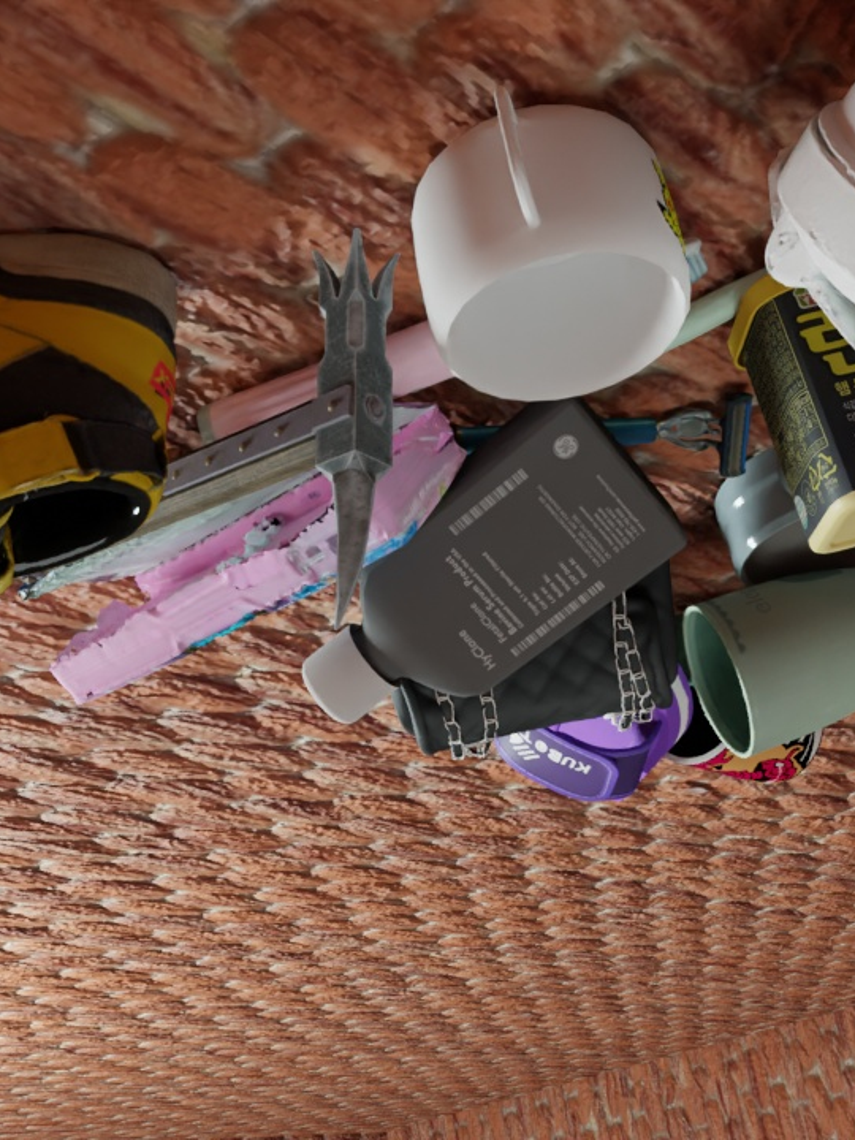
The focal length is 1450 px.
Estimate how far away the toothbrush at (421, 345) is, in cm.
59.6
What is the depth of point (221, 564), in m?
0.62
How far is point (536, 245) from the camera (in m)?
0.48
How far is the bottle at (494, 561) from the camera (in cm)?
64.2
